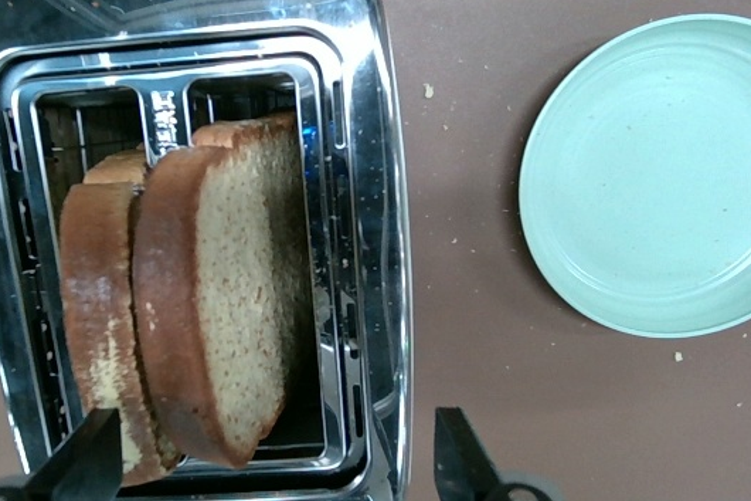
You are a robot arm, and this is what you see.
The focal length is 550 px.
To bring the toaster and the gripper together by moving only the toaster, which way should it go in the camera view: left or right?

right

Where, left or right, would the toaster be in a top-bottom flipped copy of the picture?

left

